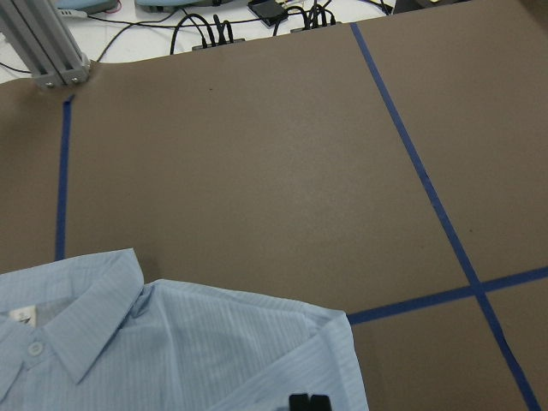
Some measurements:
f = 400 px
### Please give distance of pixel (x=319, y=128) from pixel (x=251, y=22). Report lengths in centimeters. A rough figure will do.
36

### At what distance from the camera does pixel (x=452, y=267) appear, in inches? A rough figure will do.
15

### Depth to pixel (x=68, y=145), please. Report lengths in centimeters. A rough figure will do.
48

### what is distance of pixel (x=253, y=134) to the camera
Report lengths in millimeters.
478

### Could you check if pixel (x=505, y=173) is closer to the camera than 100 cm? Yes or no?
yes

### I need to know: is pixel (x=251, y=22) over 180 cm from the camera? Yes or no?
no

